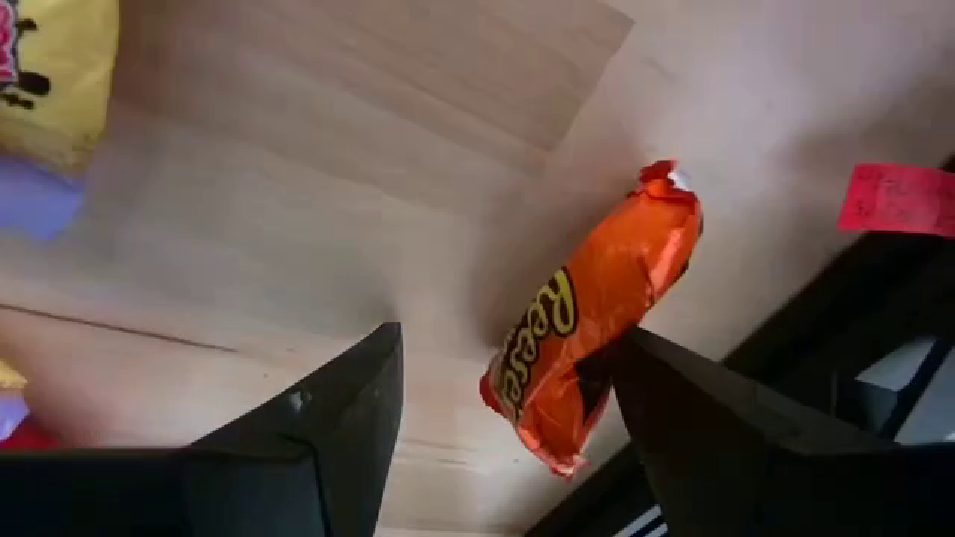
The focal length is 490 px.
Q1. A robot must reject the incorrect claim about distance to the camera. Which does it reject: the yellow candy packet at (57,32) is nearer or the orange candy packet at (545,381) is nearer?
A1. the orange candy packet is nearer

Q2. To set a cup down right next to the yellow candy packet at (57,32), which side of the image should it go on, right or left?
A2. left

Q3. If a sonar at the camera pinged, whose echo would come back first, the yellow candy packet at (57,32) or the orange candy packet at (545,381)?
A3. the yellow candy packet

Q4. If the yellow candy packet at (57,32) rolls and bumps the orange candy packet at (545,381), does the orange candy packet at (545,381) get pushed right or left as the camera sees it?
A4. right

